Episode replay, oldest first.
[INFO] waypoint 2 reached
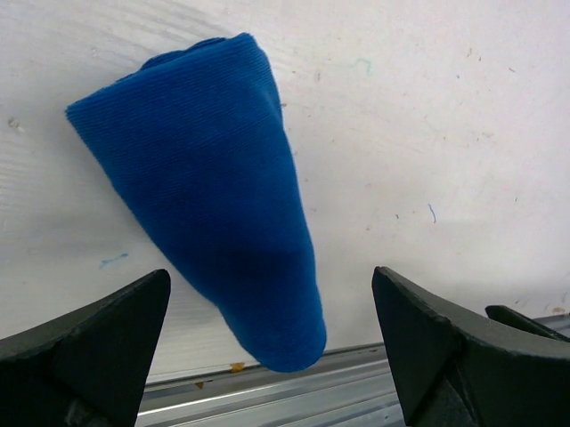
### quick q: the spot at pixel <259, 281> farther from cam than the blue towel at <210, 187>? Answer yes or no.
yes

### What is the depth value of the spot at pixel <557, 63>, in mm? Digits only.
333

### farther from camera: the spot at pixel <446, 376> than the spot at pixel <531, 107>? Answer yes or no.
no

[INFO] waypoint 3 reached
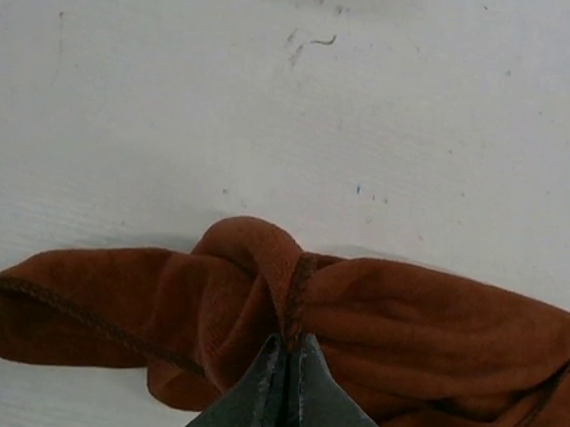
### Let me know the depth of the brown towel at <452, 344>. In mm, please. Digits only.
295

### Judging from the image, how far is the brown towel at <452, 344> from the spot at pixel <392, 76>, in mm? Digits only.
165

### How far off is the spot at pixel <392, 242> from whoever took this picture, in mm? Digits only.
314

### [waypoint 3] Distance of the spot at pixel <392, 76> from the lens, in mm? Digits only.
330

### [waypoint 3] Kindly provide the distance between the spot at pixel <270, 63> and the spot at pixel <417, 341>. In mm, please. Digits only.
179

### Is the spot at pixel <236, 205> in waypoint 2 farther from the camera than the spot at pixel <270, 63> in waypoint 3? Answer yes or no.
no

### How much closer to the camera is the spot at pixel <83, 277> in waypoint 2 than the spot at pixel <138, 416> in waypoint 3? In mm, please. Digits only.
85

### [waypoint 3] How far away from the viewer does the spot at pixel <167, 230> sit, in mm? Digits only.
287

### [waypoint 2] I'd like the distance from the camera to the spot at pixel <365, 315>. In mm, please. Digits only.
311

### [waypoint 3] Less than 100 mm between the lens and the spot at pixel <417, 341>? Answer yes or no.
no

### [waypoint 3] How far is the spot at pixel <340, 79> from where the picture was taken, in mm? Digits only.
322

